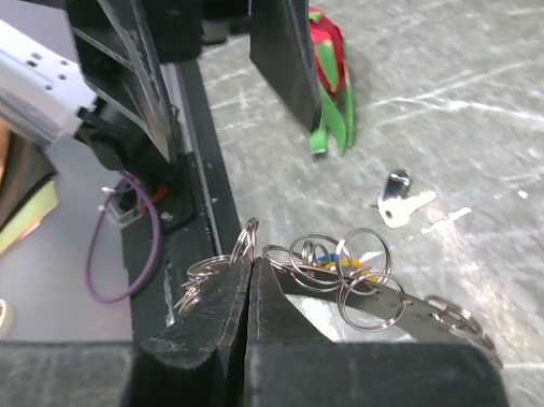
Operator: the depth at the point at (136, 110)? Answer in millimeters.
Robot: 177 mm
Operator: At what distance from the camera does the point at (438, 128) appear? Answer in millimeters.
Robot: 430 mm
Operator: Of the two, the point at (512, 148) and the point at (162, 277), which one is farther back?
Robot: the point at (162, 277)
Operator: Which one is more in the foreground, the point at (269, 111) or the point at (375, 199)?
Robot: the point at (375, 199)
